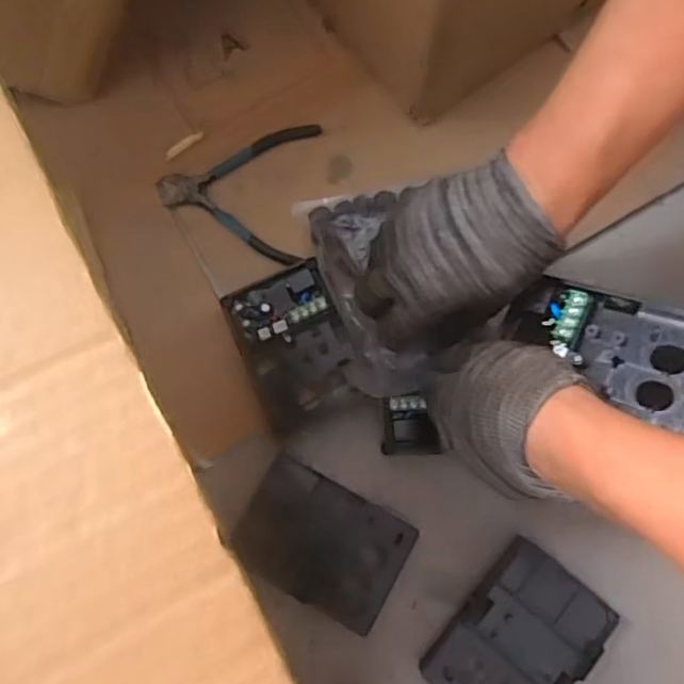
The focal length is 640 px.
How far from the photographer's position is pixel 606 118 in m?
0.34

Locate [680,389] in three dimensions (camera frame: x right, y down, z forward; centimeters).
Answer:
(19.6, 2.7, 37.2)

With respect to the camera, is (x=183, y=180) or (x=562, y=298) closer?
(x=562, y=298)

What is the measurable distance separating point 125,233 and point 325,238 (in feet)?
0.60

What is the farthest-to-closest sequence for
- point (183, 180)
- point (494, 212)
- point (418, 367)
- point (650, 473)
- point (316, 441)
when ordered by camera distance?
point (183, 180) > point (316, 441) > point (418, 367) > point (494, 212) > point (650, 473)

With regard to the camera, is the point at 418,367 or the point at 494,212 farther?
the point at 418,367

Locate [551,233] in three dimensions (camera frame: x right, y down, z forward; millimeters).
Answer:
(125, -64, 383)

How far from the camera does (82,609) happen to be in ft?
0.55

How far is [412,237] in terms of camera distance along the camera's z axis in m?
0.40

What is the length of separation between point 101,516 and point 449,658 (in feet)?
1.19

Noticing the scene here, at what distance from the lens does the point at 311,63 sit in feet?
1.90

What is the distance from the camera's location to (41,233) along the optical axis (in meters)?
0.19

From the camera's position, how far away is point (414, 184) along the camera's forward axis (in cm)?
54.0

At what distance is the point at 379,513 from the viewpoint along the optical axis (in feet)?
1.60

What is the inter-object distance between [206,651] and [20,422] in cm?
8.0

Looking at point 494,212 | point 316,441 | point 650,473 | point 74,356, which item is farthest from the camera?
point 316,441

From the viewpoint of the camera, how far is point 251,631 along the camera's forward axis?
173mm

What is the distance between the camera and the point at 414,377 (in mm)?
447

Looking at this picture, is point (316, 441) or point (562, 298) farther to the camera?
point (316, 441)

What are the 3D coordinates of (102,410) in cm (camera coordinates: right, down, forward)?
(-6.8, 1.9, 18.2)

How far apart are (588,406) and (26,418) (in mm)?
247

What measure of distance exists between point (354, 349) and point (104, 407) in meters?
0.33

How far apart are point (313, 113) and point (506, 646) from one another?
0.46 m
